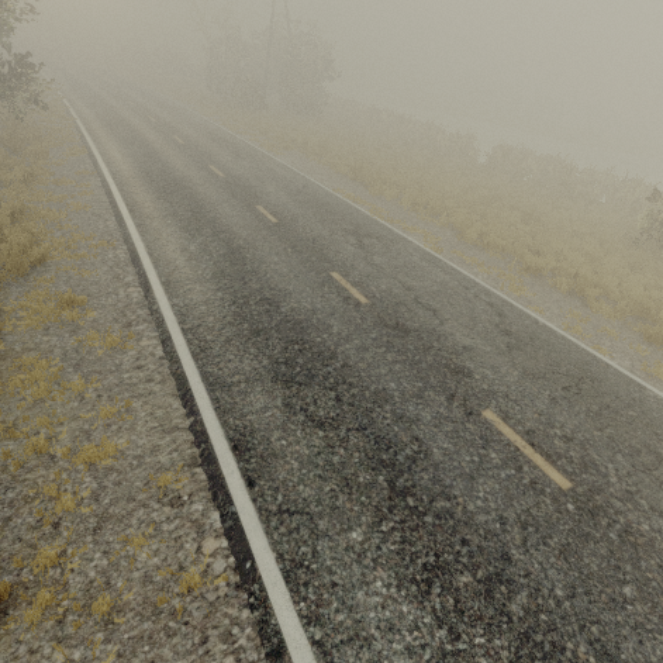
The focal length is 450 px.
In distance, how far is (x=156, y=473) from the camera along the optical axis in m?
5.78

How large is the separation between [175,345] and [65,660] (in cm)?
430

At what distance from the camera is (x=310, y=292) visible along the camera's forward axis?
946 cm

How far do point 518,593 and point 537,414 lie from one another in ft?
9.48

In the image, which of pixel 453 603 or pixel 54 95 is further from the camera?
pixel 54 95

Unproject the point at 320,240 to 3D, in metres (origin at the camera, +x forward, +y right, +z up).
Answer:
(12.06, -0.28, 2.52)

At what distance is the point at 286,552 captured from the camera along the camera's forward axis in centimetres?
488

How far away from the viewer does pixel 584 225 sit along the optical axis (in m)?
15.8

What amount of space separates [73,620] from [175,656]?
0.97 metres

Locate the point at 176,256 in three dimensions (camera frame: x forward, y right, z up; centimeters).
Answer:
(1043, -347, 174)

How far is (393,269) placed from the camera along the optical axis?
10938 millimetres

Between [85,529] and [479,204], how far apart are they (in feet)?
52.9

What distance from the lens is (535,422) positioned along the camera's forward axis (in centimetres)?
663

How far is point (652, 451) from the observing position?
20.9ft

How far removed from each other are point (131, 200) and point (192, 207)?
179 cm

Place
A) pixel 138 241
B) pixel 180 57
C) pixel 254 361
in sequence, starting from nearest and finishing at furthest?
pixel 254 361 < pixel 138 241 < pixel 180 57

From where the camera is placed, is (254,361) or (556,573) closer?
(556,573)

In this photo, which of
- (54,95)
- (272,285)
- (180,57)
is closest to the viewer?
(272,285)

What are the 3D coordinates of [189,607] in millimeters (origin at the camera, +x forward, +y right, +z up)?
(4579, -1276, -2495)

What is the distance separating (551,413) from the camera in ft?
22.5

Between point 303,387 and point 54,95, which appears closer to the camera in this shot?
point 303,387
